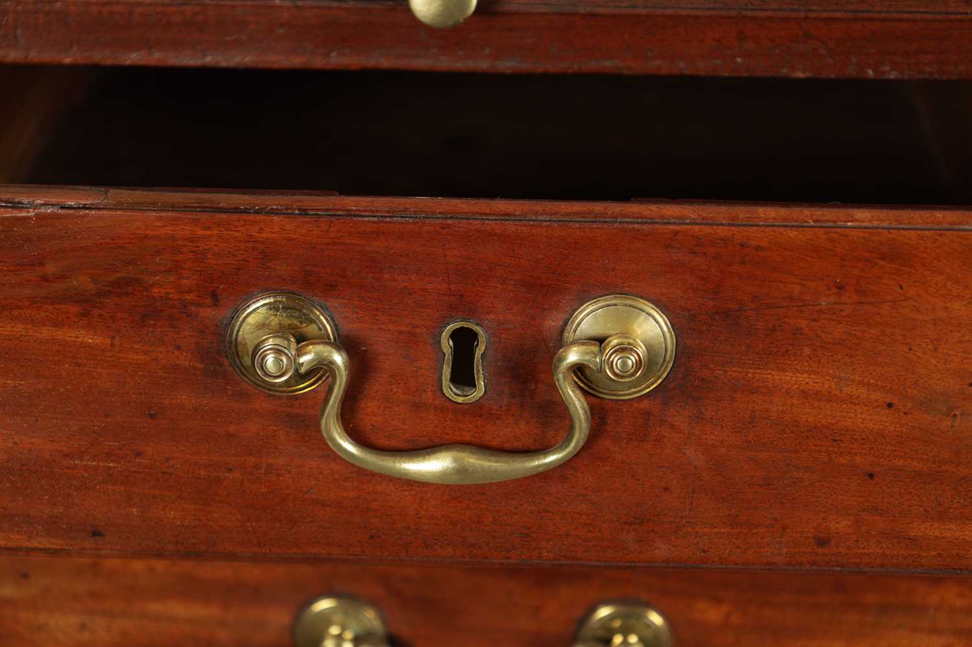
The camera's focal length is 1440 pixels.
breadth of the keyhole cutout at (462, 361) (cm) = 1
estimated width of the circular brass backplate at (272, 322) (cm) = 3
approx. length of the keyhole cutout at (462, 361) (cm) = 2
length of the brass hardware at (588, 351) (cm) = 11
